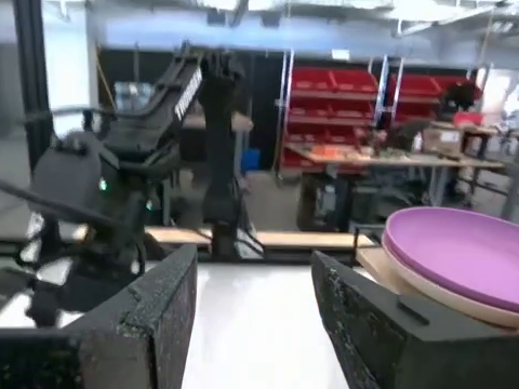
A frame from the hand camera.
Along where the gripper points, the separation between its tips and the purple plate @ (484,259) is 24.6cm.
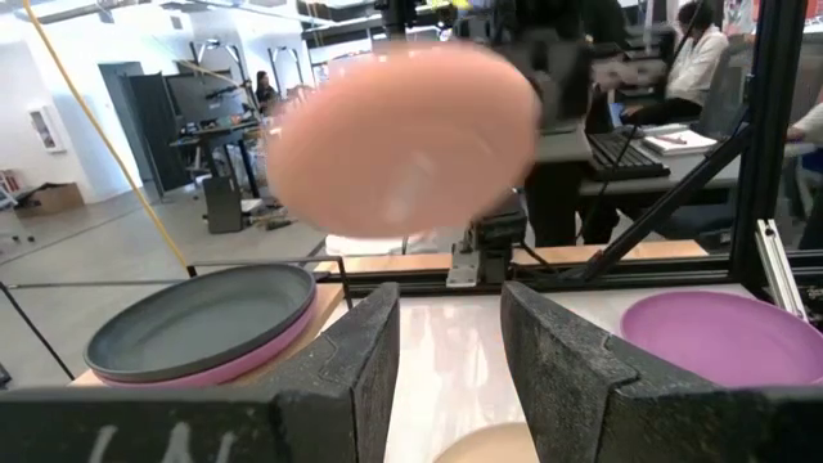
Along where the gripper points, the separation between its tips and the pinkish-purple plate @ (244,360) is 17.3cm.
